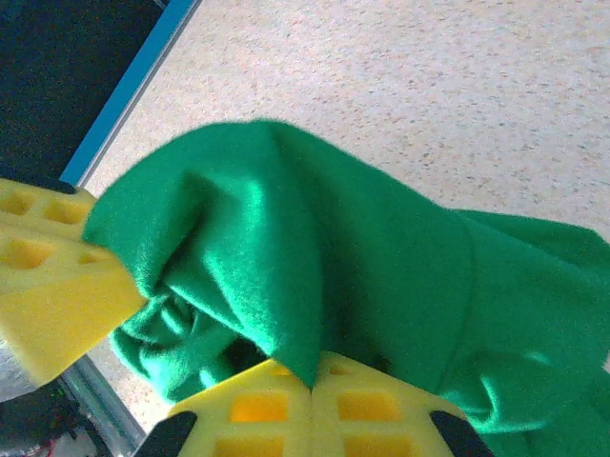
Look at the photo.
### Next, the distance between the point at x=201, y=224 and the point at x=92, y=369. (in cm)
42.6

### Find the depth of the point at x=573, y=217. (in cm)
25.5

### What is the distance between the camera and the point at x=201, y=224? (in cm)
8.5

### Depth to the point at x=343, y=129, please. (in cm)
37.1

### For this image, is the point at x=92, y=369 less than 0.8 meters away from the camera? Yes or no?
yes

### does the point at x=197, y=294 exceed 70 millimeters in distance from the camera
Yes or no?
yes

